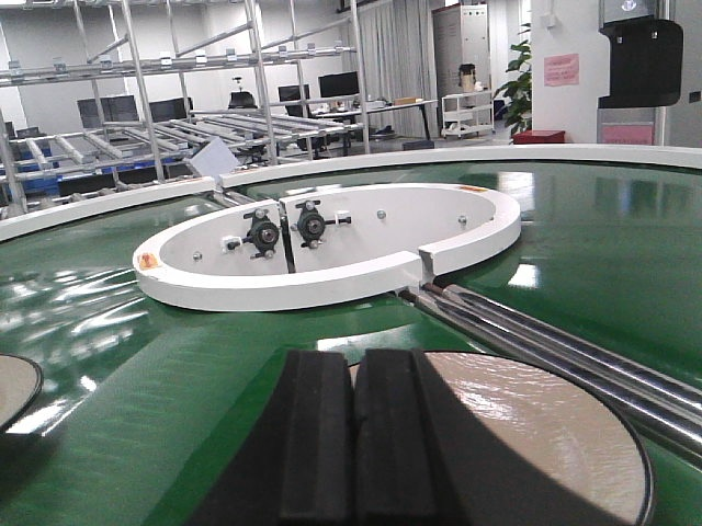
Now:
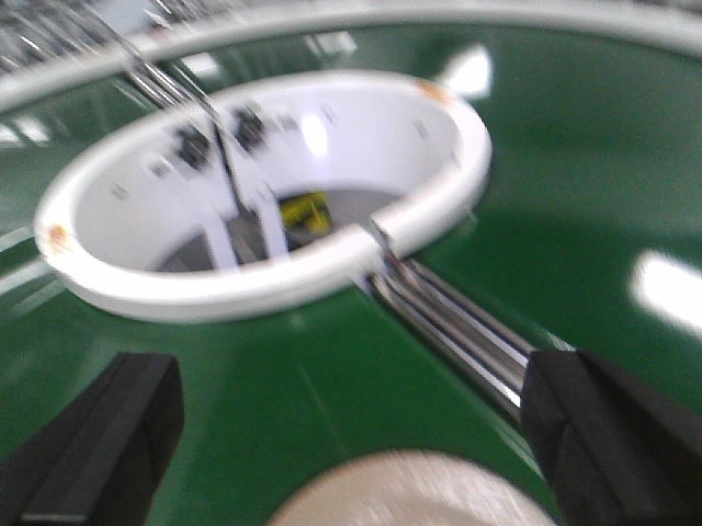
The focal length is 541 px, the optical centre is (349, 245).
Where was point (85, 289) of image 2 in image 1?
[167, 285]
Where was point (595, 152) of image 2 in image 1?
[621, 222]
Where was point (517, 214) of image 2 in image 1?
[549, 255]
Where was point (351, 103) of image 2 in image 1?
[402, 201]
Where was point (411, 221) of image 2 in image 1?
[452, 246]
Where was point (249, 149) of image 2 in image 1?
[310, 238]
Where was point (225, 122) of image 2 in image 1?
[292, 212]
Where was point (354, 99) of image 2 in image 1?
[405, 197]
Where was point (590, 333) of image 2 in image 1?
[618, 318]
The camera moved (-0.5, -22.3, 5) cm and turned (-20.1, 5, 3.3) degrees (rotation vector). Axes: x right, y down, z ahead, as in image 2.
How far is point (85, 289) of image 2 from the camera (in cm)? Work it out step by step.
Same point in image 1: (167, 285)
Lens distortion: small
With the camera's turn undone = (167, 285) rotated by (20.1, -5, -3.3) degrees = (102, 102)
Shift in y = 102 − 289 = -187 px
Pixels from centre = 102 − 245 = -143 px
Depth = (focal length × move down − pixels from centre × move ahead) ÷ shift = (541 × (-22.3) − (-143) × 5) ÷ (-187) = (-12064.3 − (-715)) ÷ (-187) = -11349.3 ÷ (-187) = 60.7 cm
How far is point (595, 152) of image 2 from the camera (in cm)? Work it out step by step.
Same point in image 1: (621, 222)
Lens distortion: small
With the camera's turn undone = (621, 222) rotated by (20.1, -5, -3.3) degrees = (576, 10)
Shift in y = 10 − 152 = -142 px
Pixels from centre = 10 − 245 = -235 px
Depth = (focal length × move down − pixels from centre × move ahead) ÷ shift = (541 × (-22.3) − (-235) × 5) ÷ (-142) = (-12064.3 − (-1175)) ÷ (-142) = -10889.3 ÷ (-142) = 76.7 cm
